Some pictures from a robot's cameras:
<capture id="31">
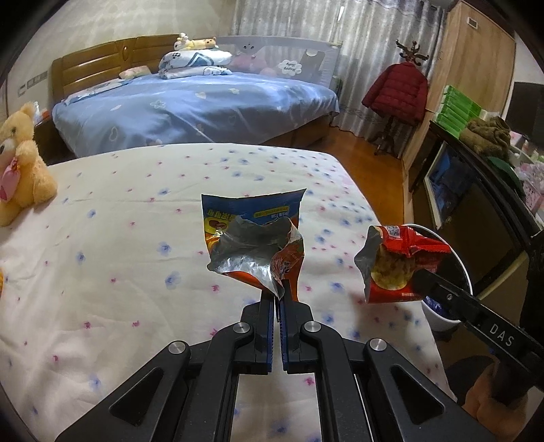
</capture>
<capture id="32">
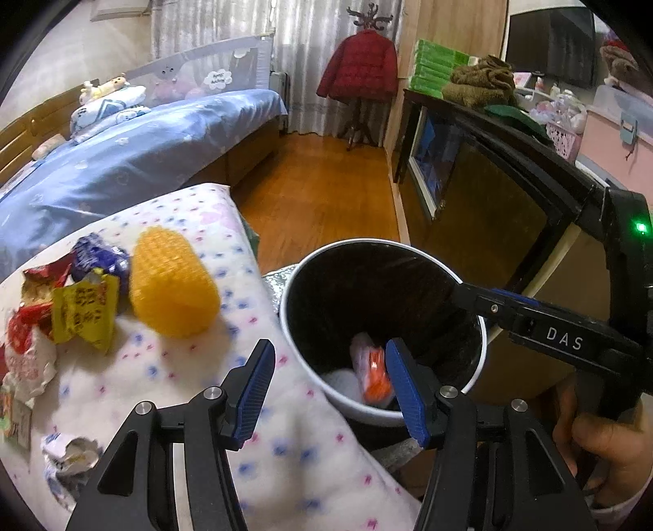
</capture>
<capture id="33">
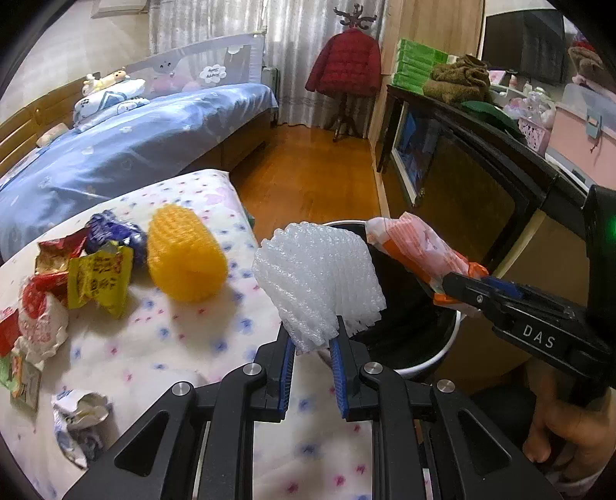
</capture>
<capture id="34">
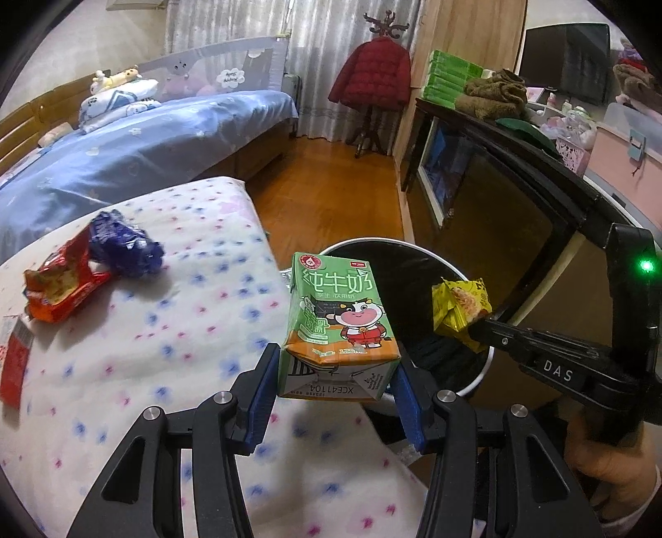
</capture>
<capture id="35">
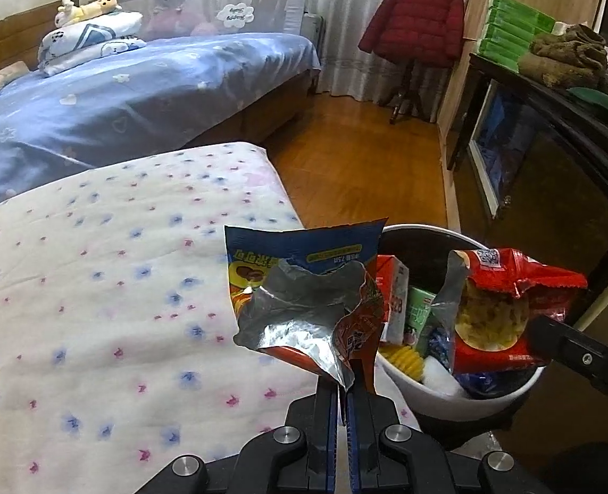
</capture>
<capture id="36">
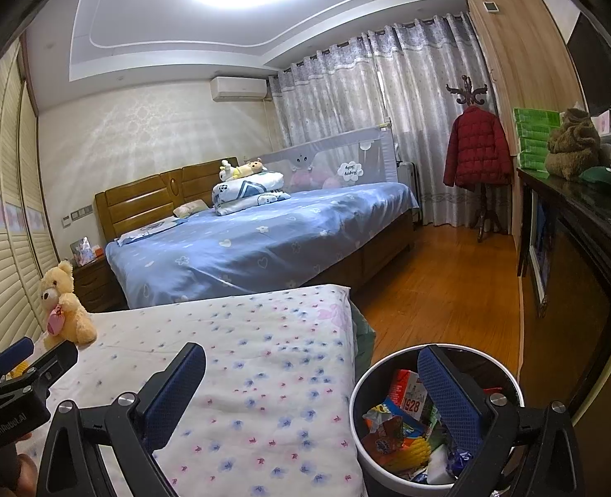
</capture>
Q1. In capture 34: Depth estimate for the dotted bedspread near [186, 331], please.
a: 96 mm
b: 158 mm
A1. b

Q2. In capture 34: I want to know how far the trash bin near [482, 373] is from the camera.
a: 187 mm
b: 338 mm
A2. a

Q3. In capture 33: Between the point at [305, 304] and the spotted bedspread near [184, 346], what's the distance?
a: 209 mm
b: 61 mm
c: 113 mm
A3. c

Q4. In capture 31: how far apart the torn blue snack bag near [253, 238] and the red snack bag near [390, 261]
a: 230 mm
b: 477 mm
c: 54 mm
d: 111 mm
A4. d

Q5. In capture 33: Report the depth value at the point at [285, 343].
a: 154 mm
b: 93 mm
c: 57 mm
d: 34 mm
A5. b

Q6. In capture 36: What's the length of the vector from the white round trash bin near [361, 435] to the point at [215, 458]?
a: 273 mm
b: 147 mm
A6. b

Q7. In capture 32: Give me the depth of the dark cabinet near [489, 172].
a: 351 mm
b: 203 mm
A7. a

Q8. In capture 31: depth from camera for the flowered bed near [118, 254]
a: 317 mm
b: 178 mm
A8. b

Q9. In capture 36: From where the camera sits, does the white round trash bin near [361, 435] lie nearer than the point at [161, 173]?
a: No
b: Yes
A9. b

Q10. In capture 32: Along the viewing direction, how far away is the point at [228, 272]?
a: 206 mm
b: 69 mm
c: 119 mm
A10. a

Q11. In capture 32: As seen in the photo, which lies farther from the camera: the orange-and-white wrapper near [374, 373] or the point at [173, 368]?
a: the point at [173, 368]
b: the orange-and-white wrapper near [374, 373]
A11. b

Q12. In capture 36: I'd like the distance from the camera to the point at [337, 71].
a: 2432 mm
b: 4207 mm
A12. a

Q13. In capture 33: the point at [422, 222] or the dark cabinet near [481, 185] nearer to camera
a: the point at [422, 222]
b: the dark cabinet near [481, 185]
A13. a

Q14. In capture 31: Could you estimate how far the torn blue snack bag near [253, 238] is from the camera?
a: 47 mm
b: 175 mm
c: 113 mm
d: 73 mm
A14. c

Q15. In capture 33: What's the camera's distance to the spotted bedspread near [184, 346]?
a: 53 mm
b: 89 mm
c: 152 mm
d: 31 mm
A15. c

